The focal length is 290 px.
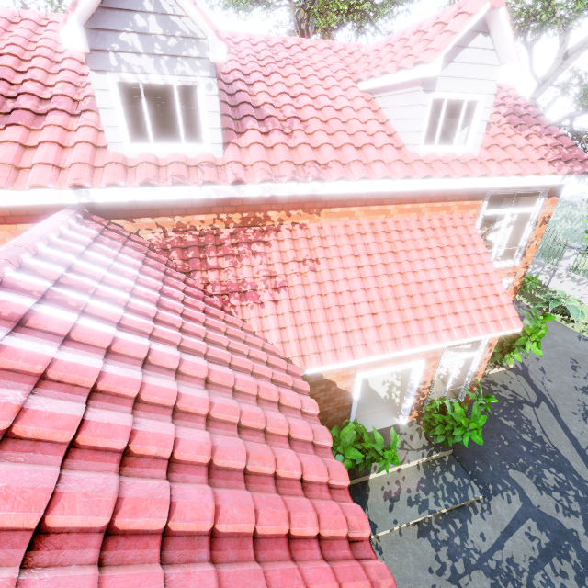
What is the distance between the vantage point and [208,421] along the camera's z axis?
3.20 meters

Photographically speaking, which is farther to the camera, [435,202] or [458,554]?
[435,202]

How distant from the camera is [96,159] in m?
5.04

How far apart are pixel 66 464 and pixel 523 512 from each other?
8.73m

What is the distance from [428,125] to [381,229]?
8985 mm

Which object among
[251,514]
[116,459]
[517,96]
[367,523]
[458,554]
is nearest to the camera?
[116,459]

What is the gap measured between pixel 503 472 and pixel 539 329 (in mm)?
4070

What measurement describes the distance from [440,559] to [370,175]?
772cm

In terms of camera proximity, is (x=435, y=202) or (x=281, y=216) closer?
(x=281, y=216)

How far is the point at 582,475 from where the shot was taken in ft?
23.6

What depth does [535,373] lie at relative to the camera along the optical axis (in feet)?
33.5

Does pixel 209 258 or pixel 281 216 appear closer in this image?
pixel 209 258

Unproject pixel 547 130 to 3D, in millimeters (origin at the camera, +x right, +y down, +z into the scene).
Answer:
(7278, -4715, 8453)

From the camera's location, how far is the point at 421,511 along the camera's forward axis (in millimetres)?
6309

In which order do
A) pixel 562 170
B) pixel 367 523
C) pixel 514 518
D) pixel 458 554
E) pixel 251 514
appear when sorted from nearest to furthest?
pixel 251 514 → pixel 367 523 → pixel 458 554 → pixel 514 518 → pixel 562 170

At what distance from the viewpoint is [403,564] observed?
5.64 meters

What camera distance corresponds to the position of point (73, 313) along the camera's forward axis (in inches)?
127

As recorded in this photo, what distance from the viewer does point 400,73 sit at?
6352 millimetres

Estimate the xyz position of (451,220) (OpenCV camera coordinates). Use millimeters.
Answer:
(4139, -1919, 7723)

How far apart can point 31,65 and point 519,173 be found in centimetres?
1075

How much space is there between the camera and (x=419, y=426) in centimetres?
789

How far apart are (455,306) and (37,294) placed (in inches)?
289

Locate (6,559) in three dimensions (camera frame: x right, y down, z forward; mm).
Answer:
(-1525, 1413, 1562)
